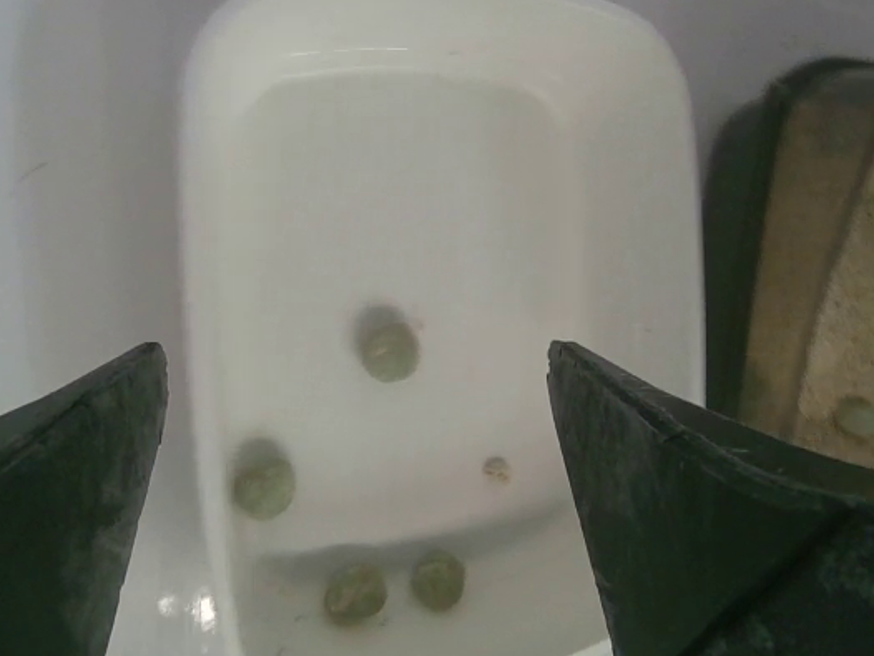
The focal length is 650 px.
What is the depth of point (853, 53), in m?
0.51
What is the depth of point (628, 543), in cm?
10.5
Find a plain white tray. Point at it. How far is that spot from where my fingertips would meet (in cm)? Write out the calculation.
Where the fingertips would meet: pixel (355, 357), depth ≈ 14.9 cm
Plain white tray: pixel (444, 146), depth ≈ 39.4 cm
Ahead = object depth − fingertip depth = 39.4 − 14.9 = 24.5 cm
Right of the fingertips ≈ 5.0 cm
Down from the fingertips ≈ -9.8 cm
Straight-line distance = √(ahead² + right² + down²) = √(24.5² + 5.0² + (-9.8)²) = 26.9 cm
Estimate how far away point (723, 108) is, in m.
0.47
